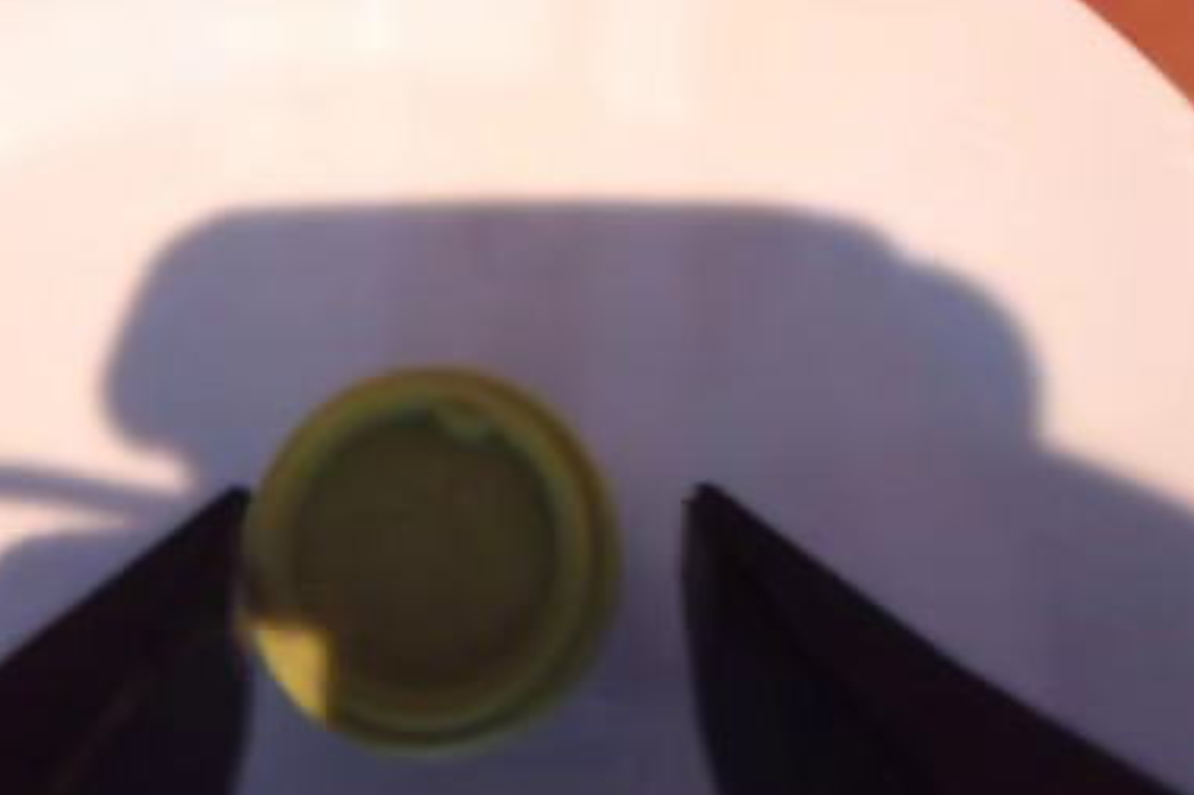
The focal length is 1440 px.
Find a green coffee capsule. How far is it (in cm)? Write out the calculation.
Location: (429, 562)
Endpoints: (410, 749), (448, 370)
Span in the image = √((448 - 410)² + (749 - 370)²) = 381 px
Physical span ≈ 2.9 cm
Distance from the camera = focal length × physical span / span in the image = 1440 × 2.9 / 381 = 11.0 cm
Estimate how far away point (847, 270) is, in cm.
14.9
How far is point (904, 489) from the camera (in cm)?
14.2
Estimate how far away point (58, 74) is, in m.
0.165
